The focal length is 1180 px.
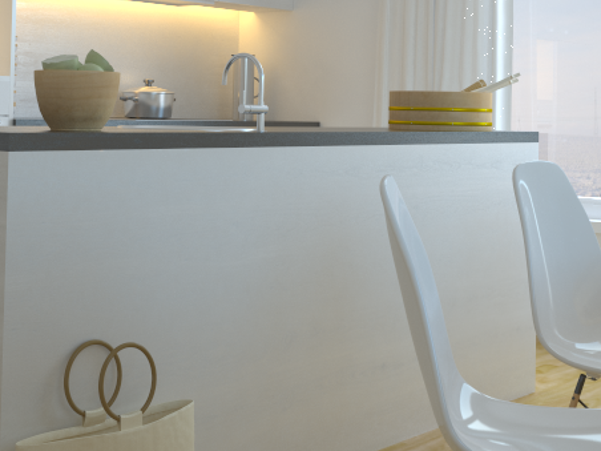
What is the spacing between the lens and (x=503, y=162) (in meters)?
4.14

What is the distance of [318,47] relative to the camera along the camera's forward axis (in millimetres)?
6221

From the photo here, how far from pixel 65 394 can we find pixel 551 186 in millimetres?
1242

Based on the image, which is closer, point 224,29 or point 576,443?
point 576,443

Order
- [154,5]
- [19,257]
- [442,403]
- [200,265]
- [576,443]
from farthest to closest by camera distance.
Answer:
[154,5], [200,265], [19,257], [576,443], [442,403]

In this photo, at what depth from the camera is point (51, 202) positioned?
8.42ft

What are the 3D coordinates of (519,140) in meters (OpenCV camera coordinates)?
(0.78, -0.31, 4.22)

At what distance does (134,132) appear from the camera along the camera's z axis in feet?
8.99

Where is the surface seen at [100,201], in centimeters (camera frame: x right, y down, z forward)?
(-45, -5, 268)

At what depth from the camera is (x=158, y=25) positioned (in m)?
6.07

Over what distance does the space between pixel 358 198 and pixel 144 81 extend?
8.52ft

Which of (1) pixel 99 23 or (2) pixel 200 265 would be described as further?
(1) pixel 99 23

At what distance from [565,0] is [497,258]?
5.93 feet

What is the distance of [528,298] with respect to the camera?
4345 mm

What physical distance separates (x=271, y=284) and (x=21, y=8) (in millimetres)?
2755

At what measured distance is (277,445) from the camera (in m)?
3.26

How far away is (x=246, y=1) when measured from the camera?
19.7 ft

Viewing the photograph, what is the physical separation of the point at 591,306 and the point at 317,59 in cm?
354

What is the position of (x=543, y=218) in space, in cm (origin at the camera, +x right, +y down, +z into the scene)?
(58, -2, 284)

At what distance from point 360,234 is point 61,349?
1136 millimetres

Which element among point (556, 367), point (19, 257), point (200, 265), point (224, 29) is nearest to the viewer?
point (19, 257)

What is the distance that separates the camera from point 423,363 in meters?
1.93

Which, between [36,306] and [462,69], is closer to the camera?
[36,306]
